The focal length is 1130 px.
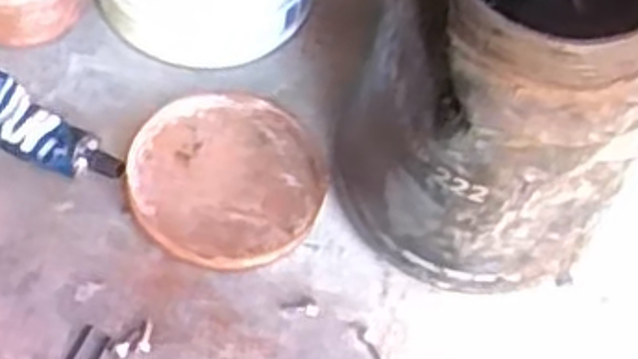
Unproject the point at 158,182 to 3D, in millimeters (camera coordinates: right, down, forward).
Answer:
(-82, 1, 571)

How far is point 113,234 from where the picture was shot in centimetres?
56.1

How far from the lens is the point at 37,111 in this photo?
583mm

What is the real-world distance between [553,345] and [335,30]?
0.721 feet

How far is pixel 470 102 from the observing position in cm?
44.5

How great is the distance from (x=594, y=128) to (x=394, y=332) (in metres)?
0.156

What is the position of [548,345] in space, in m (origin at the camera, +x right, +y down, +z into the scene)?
(0.109, 0.079, 0.550)

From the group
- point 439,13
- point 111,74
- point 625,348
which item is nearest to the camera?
point 439,13

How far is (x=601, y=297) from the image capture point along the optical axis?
0.566 m

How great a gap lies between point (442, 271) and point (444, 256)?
0.050 ft

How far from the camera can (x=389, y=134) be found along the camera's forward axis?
51.4cm

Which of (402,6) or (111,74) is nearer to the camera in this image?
(402,6)

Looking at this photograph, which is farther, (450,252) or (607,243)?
(607,243)

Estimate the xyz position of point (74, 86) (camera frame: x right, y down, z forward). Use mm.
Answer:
(-134, -51, 609)

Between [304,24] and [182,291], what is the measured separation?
0.178 meters

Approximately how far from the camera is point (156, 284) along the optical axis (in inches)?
21.65

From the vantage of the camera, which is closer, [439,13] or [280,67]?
[439,13]

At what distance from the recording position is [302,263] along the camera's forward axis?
564 mm

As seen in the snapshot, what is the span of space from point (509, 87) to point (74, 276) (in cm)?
23.5

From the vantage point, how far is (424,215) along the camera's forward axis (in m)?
0.511

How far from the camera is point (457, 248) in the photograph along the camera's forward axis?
519 mm

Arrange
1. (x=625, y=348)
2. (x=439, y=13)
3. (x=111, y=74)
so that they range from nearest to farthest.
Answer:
1. (x=439, y=13)
2. (x=625, y=348)
3. (x=111, y=74)

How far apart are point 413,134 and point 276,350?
0.423ft
